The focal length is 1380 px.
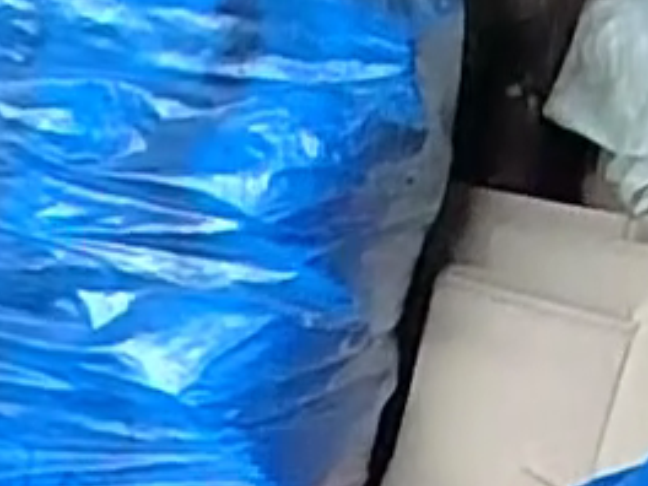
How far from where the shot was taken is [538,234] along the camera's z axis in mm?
730

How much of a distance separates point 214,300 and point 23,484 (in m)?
0.14

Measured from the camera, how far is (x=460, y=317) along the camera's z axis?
70.0cm

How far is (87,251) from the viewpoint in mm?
616

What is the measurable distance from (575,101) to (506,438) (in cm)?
17.9

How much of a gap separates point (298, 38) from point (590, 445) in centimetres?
28.1

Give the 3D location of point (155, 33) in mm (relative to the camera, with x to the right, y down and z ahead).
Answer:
(-71, -88, 582)

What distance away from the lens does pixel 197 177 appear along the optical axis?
1.937 feet

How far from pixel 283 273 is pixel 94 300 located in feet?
0.30

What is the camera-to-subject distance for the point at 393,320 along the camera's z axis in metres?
0.67

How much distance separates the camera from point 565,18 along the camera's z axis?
28.96 inches

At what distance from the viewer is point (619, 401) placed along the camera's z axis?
71.2 cm

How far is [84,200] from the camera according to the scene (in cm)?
61.0

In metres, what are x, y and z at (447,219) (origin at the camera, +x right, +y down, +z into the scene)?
(0.066, -0.012, 0.727)

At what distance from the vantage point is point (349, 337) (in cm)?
63.0

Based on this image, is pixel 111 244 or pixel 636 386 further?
pixel 636 386

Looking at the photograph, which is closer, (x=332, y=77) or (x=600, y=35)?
(x=332, y=77)

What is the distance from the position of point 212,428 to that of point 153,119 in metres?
0.14

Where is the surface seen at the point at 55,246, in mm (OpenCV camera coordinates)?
(-120, 2, 618)

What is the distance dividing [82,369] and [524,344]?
0.736 feet
